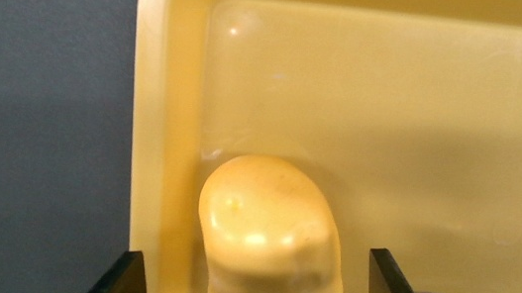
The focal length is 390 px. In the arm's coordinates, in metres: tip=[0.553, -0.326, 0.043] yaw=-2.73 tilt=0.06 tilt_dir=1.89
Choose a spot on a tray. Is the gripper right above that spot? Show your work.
Tray: at (421, 76)
Going straight down, the gripper lands at: (258, 275)
Offset right in the picture: about 0.082 m
Offset up in the picture: about 0.083 m
Picture right, in the arm's axes = (cos(yaw), sin(yaw)) = (cos(-2.73), sin(-2.73)) = (-0.916, -0.400)
Picture up, in the arm's axes = (-sin(yaw), cos(yaw)) = (0.400, -0.916)
Move = offset right * picture right + offset up * picture up = 0.082 * (-0.916, -0.400) + 0.083 * (0.400, -0.916) = (-0.042, -0.109) m
Target = tip + move = (0.553, -0.326) + (-0.042, -0.109) = (0.511, -0.435) m
Distance to move = sqrt((-0.042)^2 + (-0.109)^2) = 0.117 m
Lined up (within 0.02 m)? 0.117 >= 0.02, so no
